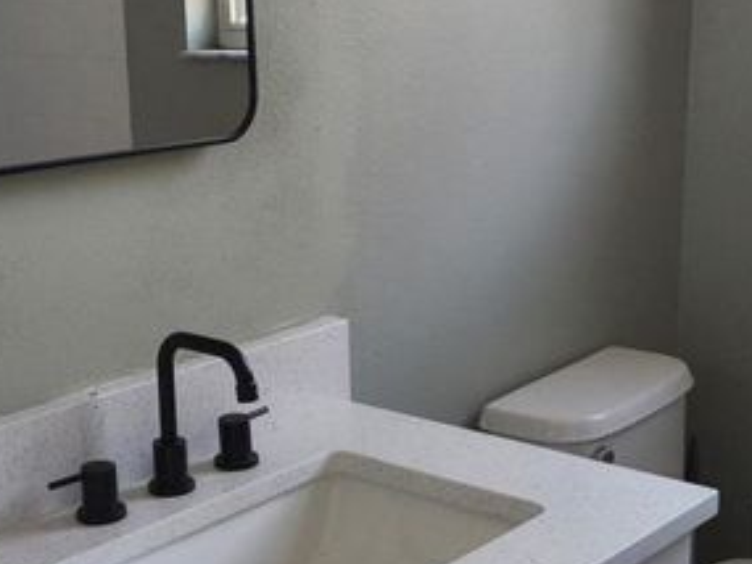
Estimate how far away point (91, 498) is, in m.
1.396
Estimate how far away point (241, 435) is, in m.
1.564
